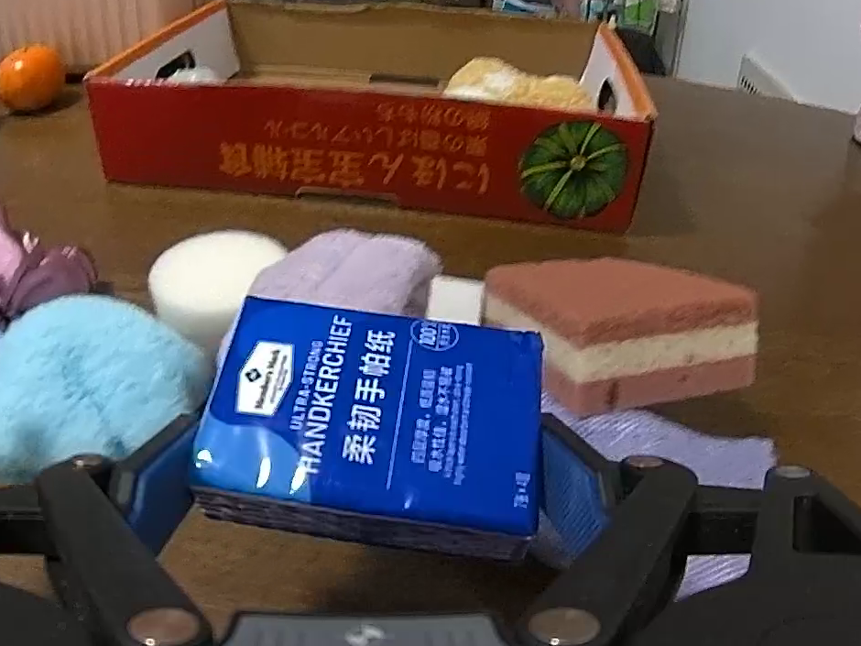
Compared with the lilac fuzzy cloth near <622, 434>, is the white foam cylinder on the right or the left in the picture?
left

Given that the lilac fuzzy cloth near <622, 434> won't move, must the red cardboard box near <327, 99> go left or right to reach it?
right

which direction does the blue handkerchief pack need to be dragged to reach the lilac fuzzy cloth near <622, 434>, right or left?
right

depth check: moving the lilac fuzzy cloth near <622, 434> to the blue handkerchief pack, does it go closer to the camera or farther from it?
closer

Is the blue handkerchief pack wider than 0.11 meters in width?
Nope.

